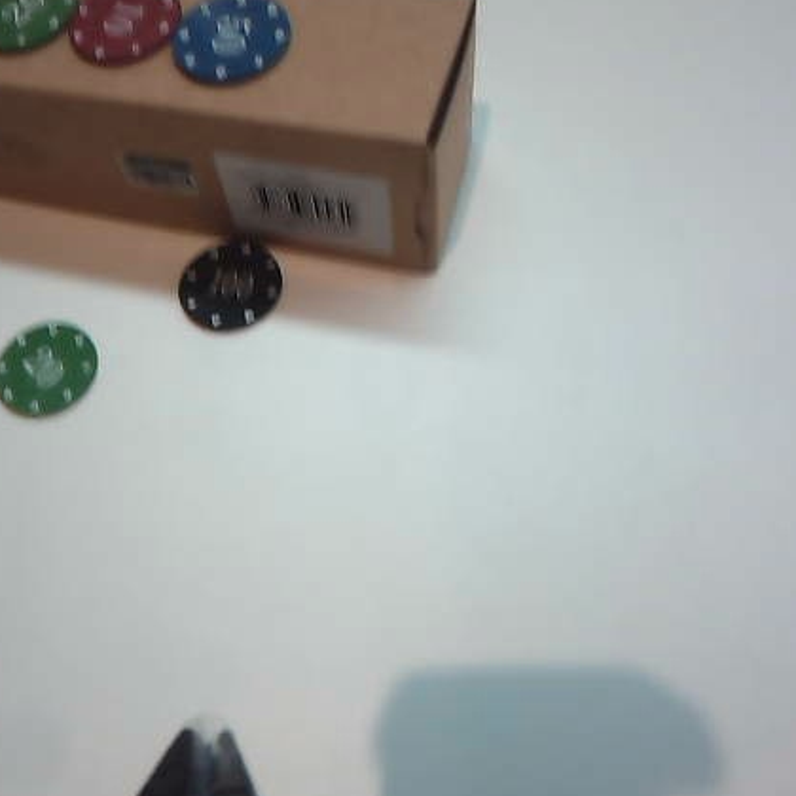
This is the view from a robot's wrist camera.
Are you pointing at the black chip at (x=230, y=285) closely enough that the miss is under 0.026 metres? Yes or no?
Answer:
No
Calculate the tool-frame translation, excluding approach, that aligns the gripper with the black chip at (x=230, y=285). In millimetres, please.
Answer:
left: 16, then down: 49
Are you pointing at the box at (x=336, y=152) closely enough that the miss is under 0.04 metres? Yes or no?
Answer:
Yes
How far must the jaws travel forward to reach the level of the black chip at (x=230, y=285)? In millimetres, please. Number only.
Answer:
230
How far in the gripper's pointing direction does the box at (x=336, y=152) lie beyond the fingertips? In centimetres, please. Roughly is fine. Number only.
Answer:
20
